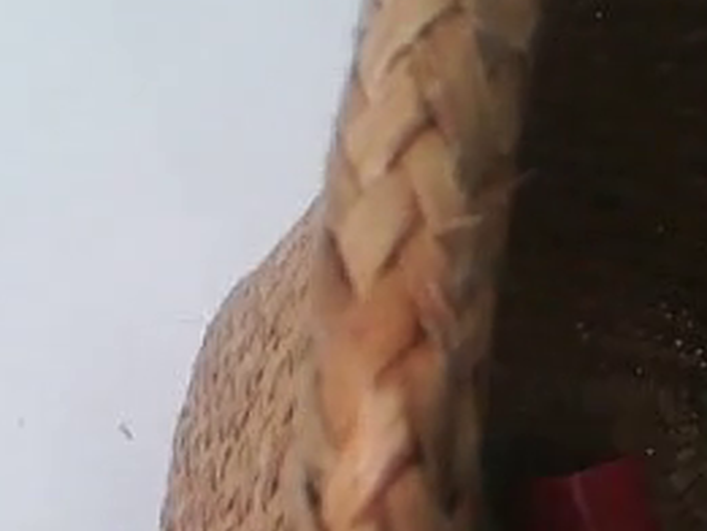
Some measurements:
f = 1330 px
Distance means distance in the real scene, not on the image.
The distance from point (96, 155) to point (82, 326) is 0.081 metres.
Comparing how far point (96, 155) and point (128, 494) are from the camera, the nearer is point (128, 494).
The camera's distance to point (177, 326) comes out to 0.470 metres.
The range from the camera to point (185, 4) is 0.577 metres.
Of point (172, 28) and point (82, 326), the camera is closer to point (82, 326).
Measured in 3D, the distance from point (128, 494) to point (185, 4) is 0.239 metres.
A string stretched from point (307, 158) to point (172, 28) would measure 0.085 metres.
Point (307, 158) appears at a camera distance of 0.536 metres.
